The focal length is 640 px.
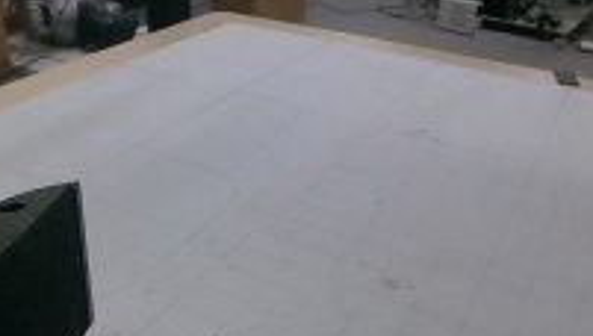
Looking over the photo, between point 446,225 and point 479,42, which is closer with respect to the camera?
point 446,225

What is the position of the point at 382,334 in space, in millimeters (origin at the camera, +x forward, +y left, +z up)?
(294, -39, -77)

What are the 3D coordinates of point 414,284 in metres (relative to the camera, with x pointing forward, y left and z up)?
(0.328, -0.060, -0.060)

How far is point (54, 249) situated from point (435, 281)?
0.273 meters

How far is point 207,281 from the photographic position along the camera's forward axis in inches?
12.66

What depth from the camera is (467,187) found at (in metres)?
0.426

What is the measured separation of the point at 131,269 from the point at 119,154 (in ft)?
0.437

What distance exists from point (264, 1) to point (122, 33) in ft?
2.717

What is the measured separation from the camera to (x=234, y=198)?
0.396 m

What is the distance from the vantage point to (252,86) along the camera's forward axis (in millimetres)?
565

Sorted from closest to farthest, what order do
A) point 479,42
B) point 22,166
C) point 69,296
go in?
point 69,296
point 22,166
point 479,42

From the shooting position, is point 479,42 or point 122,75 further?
point 479,42

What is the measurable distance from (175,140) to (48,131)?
0.310 feet

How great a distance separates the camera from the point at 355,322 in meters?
0.300

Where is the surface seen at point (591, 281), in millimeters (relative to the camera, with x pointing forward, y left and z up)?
(341, -157, -61)

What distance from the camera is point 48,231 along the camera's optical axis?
0.274 ft

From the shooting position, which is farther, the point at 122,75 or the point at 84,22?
the point at 84,22

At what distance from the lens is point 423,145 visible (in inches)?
18.80

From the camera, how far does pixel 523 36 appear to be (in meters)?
3.224

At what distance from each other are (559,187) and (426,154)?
0.301 ft

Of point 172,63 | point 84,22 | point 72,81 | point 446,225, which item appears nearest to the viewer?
point 446,225

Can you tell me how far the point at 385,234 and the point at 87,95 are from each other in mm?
295

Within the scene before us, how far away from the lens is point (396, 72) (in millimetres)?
624
